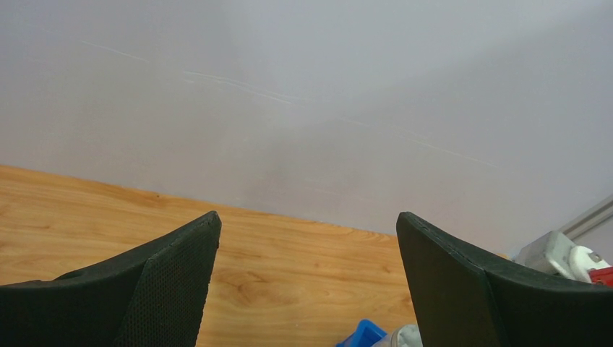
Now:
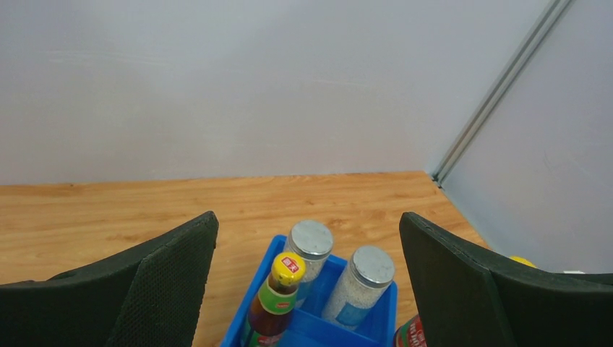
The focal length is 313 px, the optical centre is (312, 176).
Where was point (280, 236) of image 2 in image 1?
[366, 321]
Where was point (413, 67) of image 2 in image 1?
[543, 154]
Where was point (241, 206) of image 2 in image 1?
[317, 258]
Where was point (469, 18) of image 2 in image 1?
out of view
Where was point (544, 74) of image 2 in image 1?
out of view
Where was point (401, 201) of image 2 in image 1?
hidden
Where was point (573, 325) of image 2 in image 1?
on the gripper
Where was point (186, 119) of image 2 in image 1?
[289, 158]
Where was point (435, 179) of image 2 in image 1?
hidden
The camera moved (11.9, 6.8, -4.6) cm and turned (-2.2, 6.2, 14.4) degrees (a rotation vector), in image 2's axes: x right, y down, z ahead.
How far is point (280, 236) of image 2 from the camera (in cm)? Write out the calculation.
Match in image 1: (366, 321)
Lens distortion: small
Corrected for the turn = (366, 321) rotated by (2.2, -6.2, -14.4) degrees = (363, 291)
Disparity in x = 363 - 280 = 83 px
Pixels from centre = 363 - 312 = 51 px
Depth = (focal length * move right - pixels from centre * move ahead) / disparity = (313 * 11.9 - 51 * (-4.6)) / 83 = (3724.7 - (-234.6)) / 83 = 3959.3 / 83 = 47.7 cm
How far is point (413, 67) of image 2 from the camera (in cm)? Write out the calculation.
Match in image 1: (543, 154)
Lens distortion: small
Corrected for the turn = (543, 154) rotated by (2.2, -6.2, -14.4) degrees = (483, 95)
Disparity in x = 483 - 413 = 70 px
Pixels from centre = 483 - 312 = 171 px
Depth = (focal length * move right - pixels from centre * move ahead) / disparity = (313 * 11.9 - 171 * (-4.6)) / 70 = (3724.7 - (-786.6)) / 70 = 4511.3 / 70 = 64.4 cm
